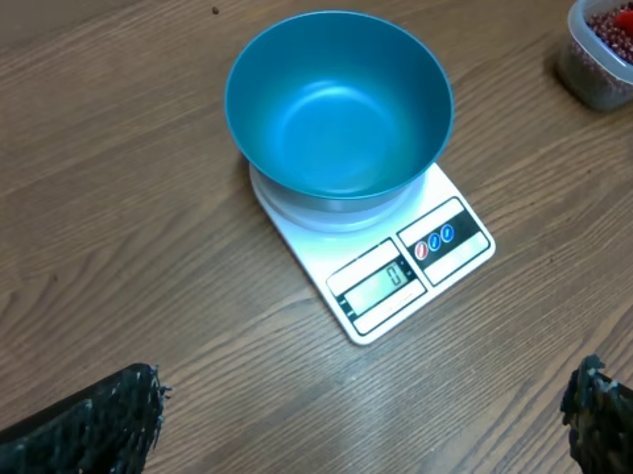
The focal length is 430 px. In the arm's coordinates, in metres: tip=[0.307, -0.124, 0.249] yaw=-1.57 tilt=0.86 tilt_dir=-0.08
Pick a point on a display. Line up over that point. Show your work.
Display: pixel (387, 281)
Spot straight below the gripper: (338, 408)
Offset right in the picture ~ 0.036 m
Offset up in the picture ~ 0.097 m
Picture right, in the arm's axes = (cos(yaw), sin(yaw)) = (cos(-1.57), sin(-1.57)) = (0.001, -1.000)
Picture up, in the arm's axes = (-sin(yaw), cos(yaw)) = (1.000, 0.001)
Move = offset right * picture right + offset up * picture up = 0.036 * (0.001, -1.000) + 0.097 * (1.000, 0.001) = (0.097, -0.036) m
Target = tip + move = (0.307, -0.124) + (0.097, -0.036) = (0.404, -0.160) m
Length of the move = sqrt(0.097**2 + (-0.036)**2) = 0.103 m
Lined up before the move (within 0.02 m)? 0.103 >= 0.02, so no
